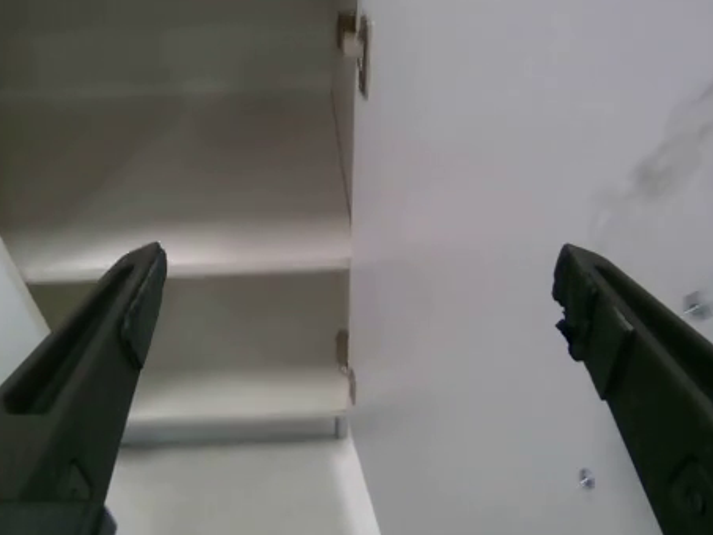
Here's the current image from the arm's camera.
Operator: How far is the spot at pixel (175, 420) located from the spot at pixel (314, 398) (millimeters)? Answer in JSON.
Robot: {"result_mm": 199}
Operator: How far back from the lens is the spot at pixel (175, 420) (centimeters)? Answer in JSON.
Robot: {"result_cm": 71.4}
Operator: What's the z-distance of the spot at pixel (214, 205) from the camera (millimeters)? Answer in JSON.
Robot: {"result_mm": 641}
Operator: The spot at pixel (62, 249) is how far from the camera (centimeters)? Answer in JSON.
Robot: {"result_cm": 56.9}
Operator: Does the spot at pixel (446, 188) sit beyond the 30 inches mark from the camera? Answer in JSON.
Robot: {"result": false}
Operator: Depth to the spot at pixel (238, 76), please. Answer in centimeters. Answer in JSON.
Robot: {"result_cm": 89.3}
